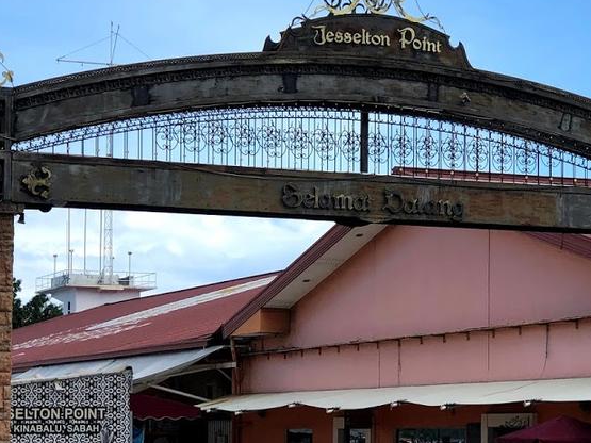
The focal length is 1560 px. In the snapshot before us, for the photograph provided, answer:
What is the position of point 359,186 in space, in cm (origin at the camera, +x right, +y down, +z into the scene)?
(97, -52, 2361)

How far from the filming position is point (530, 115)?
24.6 metres

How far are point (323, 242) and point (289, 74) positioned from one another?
577 inches

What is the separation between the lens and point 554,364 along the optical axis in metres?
30.9

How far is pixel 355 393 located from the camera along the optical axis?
36.8m

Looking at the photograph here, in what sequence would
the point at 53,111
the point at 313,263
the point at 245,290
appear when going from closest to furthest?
the point at 53,111, the point at 313,263, the point at 245,290

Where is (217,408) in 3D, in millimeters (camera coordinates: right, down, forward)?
(-2000, 4807, 40027)

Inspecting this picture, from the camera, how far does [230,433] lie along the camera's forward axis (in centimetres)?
4520

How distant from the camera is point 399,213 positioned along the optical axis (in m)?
23.7

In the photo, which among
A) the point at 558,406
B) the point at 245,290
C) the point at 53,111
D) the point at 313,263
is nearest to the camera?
the point at 53,111

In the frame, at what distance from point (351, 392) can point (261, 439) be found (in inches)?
273

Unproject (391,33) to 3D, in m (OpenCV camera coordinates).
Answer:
(1.47, -2.87, 23.92)

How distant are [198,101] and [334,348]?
1702 cm

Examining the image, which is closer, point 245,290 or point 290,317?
point 290,317

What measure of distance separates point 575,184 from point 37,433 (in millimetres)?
9534

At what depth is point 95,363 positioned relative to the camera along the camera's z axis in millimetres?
44622

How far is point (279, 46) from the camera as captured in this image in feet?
76.8

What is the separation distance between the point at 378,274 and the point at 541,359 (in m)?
7.16

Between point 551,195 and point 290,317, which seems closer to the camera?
point 551,195

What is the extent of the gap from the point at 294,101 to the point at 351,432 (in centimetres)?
1744

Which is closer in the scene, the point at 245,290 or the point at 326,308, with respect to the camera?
the point at 326,308

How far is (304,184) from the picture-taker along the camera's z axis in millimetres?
23343

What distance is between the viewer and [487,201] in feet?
80.3
